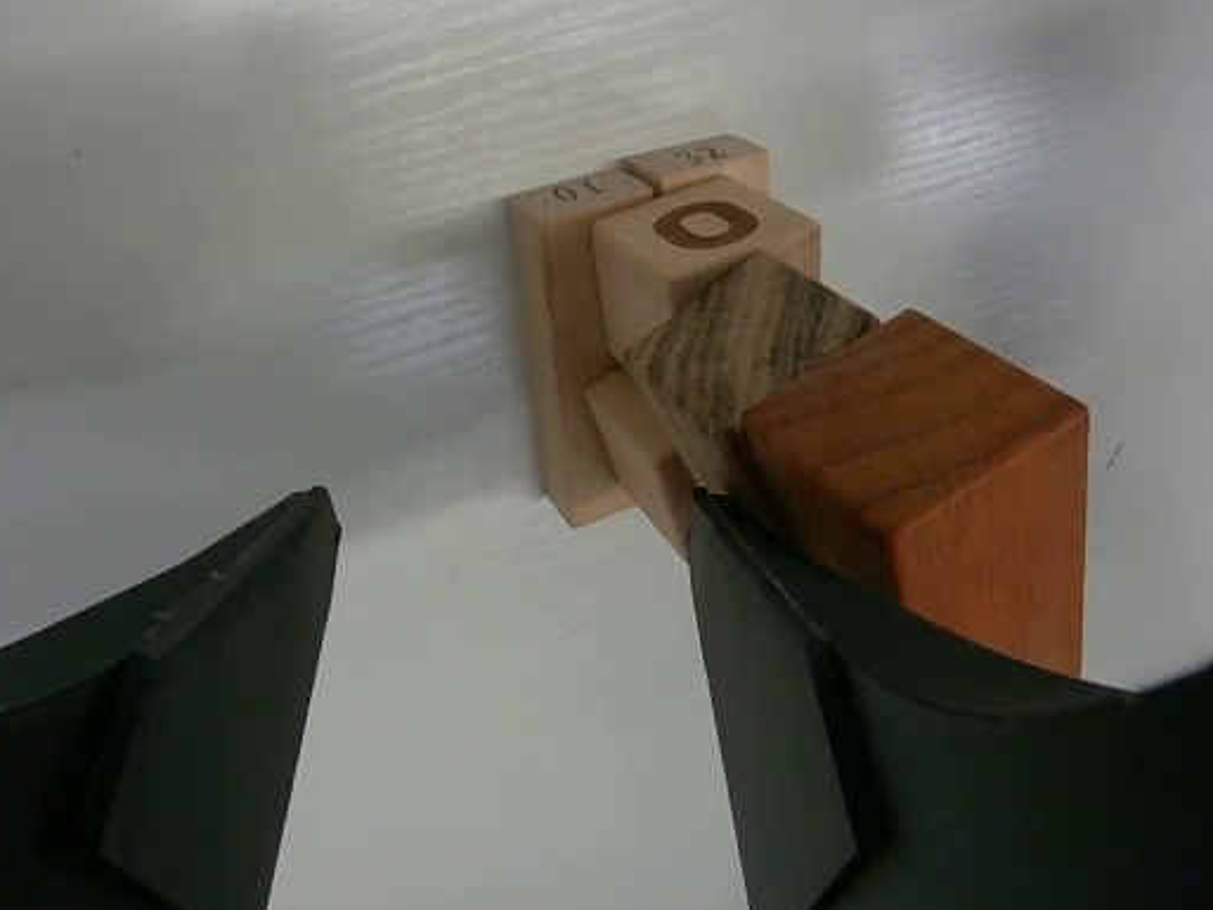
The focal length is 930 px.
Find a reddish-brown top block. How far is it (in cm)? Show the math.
Position in the image: (920, 464)
Opposite edges: (781, 388), (1085, 556)
Size in pixels = √((1085 − 781)² + (556 − 388)²) = 347 px
True size ≈ 4.4 cm
Distance from the camera = focal length × true size / size in pixels = 930 × 4.4 / 347 = 11.8 cm
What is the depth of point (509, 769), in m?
0.259
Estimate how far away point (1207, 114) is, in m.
0.250
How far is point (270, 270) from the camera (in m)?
0.164
